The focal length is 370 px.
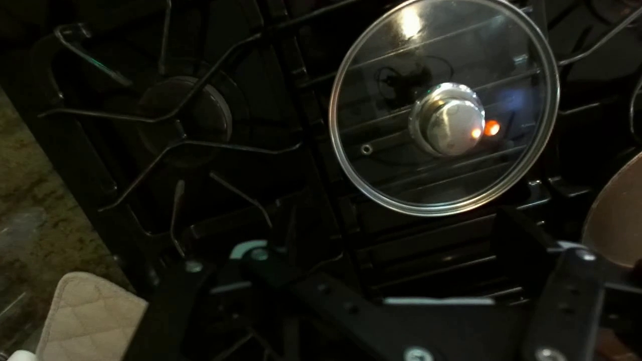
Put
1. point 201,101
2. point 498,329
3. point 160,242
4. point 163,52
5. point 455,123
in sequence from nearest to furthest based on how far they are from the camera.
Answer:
point 498,329
point 455,123
point 163,52
point 201,101
point 160,242

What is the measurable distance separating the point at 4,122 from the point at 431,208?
464 mm

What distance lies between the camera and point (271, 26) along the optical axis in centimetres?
30.5

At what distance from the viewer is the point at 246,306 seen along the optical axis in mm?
115

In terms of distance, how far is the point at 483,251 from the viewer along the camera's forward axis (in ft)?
1.368

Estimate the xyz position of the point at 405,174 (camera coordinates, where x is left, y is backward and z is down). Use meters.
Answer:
(-0.082, -0.368, -0.008)

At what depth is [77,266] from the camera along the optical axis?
47.9cm

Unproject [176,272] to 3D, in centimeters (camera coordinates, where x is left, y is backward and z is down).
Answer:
(4.2, -10.5, 2.6)

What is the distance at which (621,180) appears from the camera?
1.011 ft

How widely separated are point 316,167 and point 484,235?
203 millimetres

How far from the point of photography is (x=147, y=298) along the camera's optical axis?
481 millimetres

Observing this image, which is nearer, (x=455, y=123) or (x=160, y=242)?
(x=455, y=123)

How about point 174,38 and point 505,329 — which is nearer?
point 505,329

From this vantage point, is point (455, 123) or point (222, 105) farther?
point (222, 105)

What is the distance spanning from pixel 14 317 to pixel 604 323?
0.678m

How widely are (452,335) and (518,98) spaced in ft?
0.982

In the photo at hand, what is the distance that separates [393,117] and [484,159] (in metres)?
0.096

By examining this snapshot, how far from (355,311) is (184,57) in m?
0.331

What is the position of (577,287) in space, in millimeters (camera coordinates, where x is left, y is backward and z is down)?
(-64, -92, 26)

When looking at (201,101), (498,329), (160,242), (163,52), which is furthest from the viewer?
(160,242)

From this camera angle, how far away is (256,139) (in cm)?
39.2

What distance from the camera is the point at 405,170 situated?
0.367m

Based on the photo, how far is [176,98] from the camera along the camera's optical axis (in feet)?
1.146
